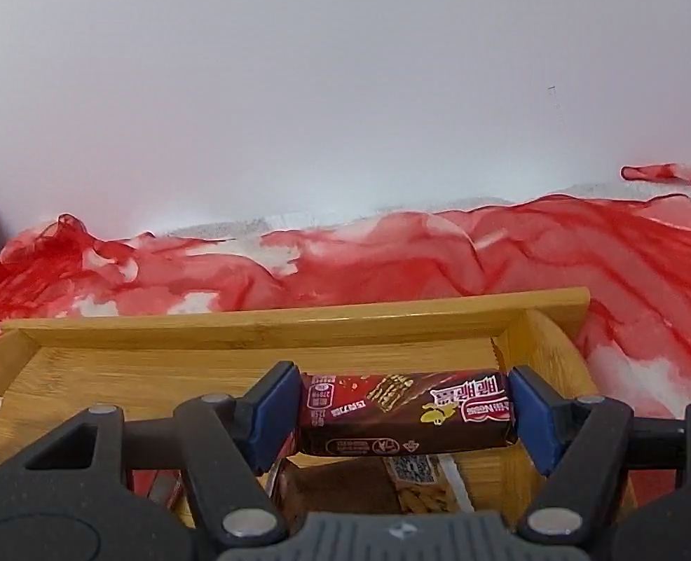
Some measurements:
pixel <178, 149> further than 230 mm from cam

Yes.

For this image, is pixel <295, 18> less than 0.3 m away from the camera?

No.

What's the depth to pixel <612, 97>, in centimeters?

It's about 37.3 cm away.

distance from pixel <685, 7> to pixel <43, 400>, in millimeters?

My estimate is 539 mm.

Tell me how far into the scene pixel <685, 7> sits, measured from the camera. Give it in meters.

Somewhere near 0.313 m.

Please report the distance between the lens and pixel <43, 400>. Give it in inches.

About 10.5 in from the camera.

